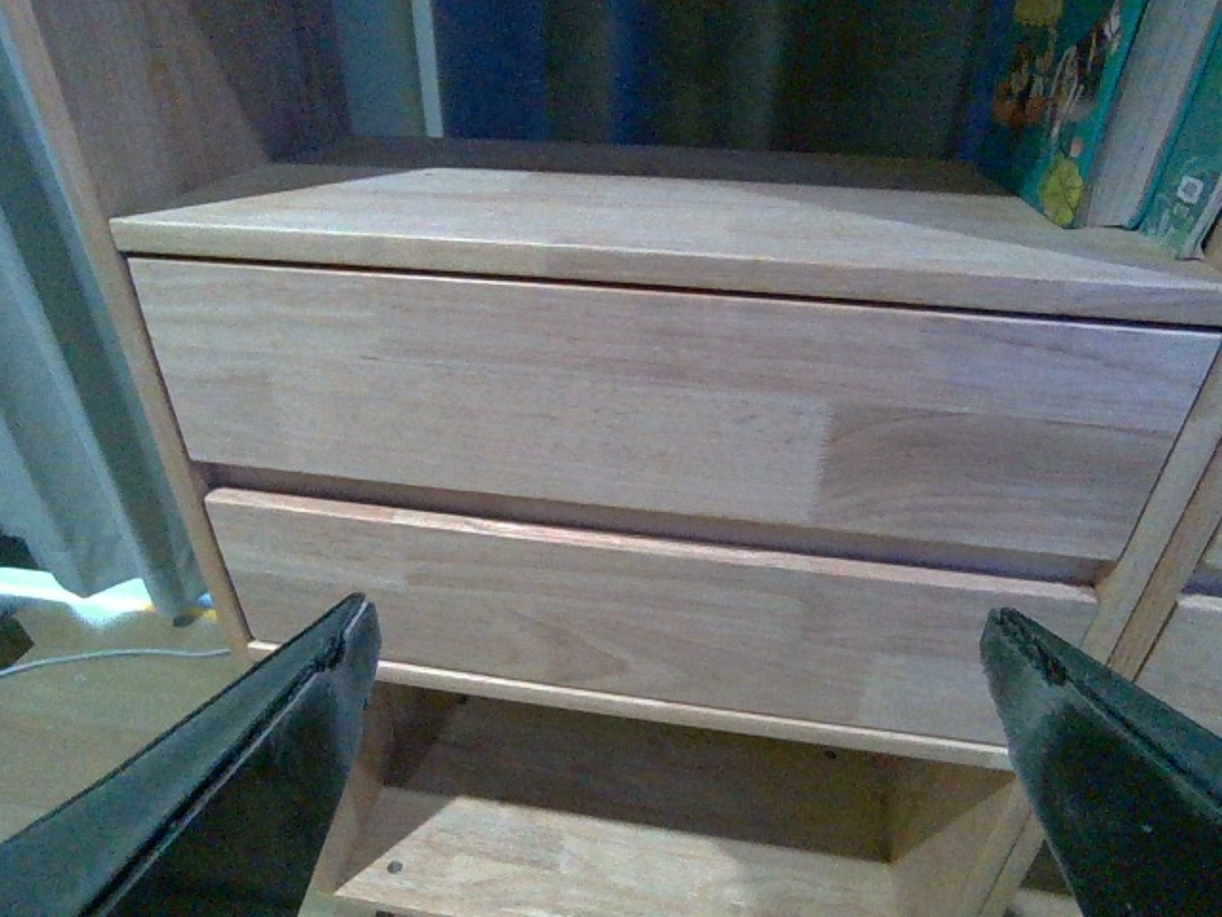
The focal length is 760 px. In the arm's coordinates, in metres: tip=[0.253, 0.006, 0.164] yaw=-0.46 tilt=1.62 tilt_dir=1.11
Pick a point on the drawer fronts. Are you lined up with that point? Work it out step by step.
Drawer fronts: at (650, 409)
Where the gripper would land, going straight down: (662, 815)
Error right in the picture ≈ 0.017 m
Error up in the picture ≈ 0.288 m
Picture right, in the arm's axes = (cos(yaw), sin(yaw)) = (cos(-0.46), sin(-0.46)) = (0.896, -0.444)
Picture up, in the arm's axes = (-sin(yaw), cos(yaw)) = (0.444, 0.896)
Move = error right × picture right + error up × picture up = 0.017 × (0.896, -0.444) + 0.288 × (0.444, 0.896) = (0.143, 0.251) m
Target = tip + move = (0.253, 0.006) + (0.143, 0.251) = (0.396, 0.257) m
Distance to move = √(0.143² + 0.251²) = 0.289 m
Lined up (within 0.02 m)? 0.289 ≥ 0.02, so no
